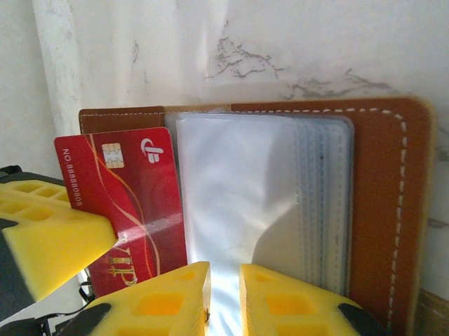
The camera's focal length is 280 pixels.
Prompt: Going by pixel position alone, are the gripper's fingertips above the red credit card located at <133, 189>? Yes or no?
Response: No.

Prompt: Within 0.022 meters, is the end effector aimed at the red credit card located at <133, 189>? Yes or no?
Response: No.

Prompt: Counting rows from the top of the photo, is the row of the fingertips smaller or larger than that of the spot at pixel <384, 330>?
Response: Smaller.

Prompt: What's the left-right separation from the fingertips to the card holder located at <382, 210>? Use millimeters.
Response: Right 32 millimeters.

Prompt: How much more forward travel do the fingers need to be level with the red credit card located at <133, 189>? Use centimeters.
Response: About 3.9 centimeters.

